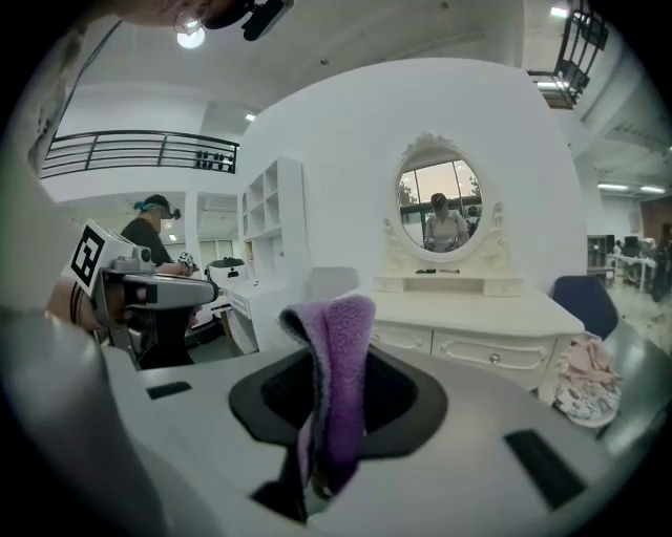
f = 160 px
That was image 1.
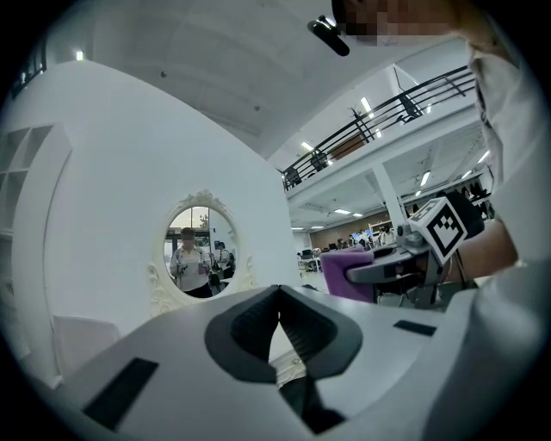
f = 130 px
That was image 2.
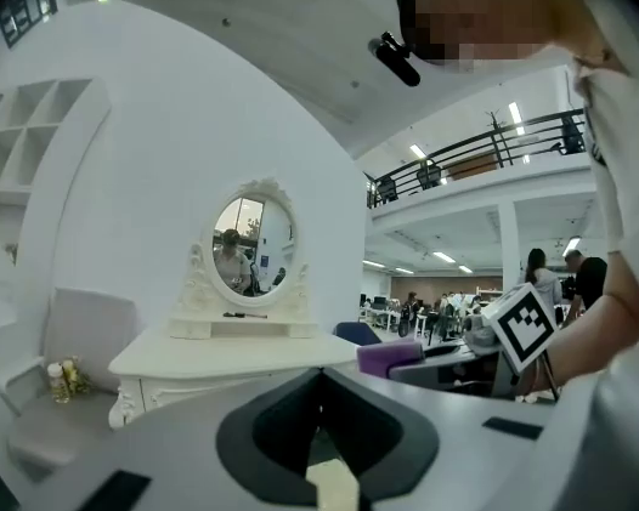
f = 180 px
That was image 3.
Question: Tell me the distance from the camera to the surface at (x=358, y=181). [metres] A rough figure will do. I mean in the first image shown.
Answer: ~1.0 m.

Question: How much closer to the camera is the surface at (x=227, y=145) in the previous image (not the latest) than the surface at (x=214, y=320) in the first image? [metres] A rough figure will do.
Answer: 0.9 m.

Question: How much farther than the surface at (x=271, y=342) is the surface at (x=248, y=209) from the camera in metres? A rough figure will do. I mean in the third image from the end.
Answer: ~0.6 m.

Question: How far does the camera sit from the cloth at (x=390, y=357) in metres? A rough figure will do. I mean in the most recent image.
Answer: ~0.2 m.

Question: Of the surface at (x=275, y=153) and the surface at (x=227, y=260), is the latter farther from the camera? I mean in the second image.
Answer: No.

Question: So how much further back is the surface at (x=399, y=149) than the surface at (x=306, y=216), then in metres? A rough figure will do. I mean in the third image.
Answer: ~3.0 m.

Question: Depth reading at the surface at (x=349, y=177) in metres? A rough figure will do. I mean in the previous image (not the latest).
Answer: ~2.3 m.

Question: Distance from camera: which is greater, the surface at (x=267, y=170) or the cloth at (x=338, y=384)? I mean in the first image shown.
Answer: The surface at (x=267, y=170).

